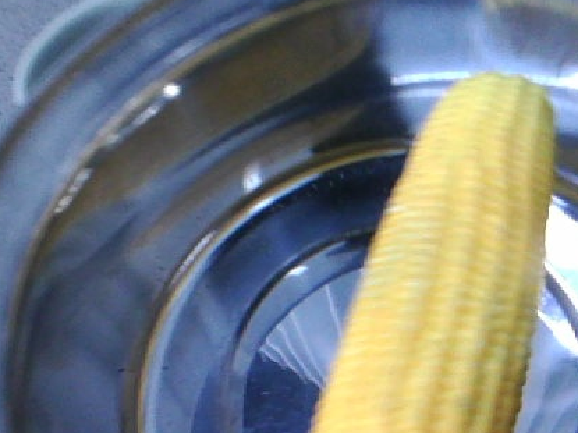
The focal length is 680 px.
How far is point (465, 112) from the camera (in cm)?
19.4
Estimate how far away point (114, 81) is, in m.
0.214
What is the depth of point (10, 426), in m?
0.177
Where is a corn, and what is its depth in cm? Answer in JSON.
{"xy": [421, 400], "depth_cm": 15.8}
